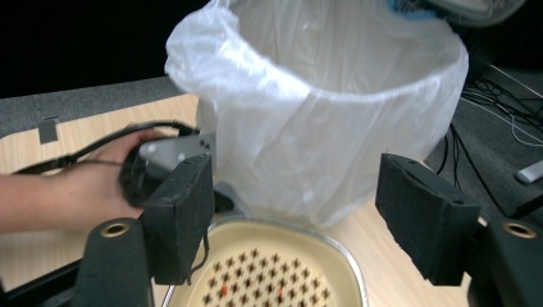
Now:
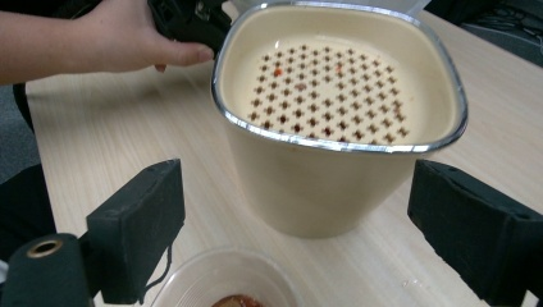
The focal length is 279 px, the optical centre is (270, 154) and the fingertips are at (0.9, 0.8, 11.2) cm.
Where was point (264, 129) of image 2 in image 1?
out of view
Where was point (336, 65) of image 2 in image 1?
[278, 285]
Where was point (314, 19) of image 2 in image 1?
[265, 231]
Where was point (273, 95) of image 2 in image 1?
out of view
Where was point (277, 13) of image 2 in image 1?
[232, 229]
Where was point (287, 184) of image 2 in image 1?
out of view
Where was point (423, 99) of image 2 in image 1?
out of view
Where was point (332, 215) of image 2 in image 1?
out of view
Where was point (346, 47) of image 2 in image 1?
[293, 257]
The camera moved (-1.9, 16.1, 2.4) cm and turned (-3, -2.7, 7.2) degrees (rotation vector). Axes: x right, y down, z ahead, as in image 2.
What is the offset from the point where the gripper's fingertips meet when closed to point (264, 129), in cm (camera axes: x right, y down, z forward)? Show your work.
Match in image 1: out of view, so can't triangulate
Estimated depth: about 13.4 cm
Right of the camera = (x - centre x) * depth / focal length = (264 - 270) * 13.4 / 279 = -0.3 cm
Down from the camera = (y - centre y) * depth / focal length = (129 - 154) * 13.4 / 279 = -1.2 cm
Offset = (right, down, depth) - fingertips = (-0.3, -1.2, 13.4) - (0.9, 0.8, 11.2) = (-1.2, -2.0, 2.2) cm
Would closing now pinch that exact spot? no
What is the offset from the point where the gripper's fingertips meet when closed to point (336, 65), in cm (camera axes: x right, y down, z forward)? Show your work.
Match in image 1: (278, 285)
Lens distortion: small
With the camera's turn undone = (278, 285) rotated by (3, 2.7, -7.2) degrees = (306, 265)
Parallax in y = 265 - 65 = 200 px
Pixels from centre = 265 - 154 = 111 px
Depth = (focal length * move down - pixels from centre * move ahead) / parallax = (279 * 16.1 - 111 * 2.4) / 200 = (4491.9 - 266.4) / 200 = 4225.5 / 200 = 21.1 cm
Right of the camera = (x - centre x) * depth / focal length = (336 - 270) * 21.1 / 279 = 5.0 cm
Down from the camera = (y - centre y) * depth / focal length = (65 - 154) * 21.1 / 279 = -6.7 cm
Offset = (right, down, depth) - fingertips = (5.0, -6.7, 21.1) - (0.9, 0.8, 11.2) = (4.1, -7.5, 9.9) cm
Would closing now pinch that exact spot? no
